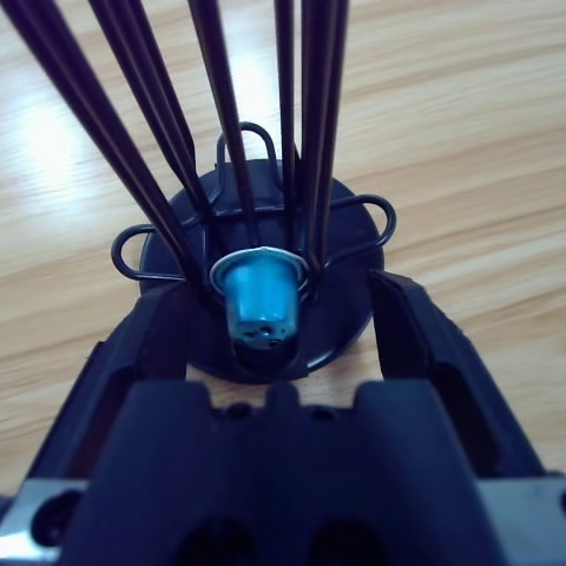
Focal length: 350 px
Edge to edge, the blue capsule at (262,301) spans 2.7 centimetres.
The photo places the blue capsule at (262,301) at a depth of 11.7 centimetres.
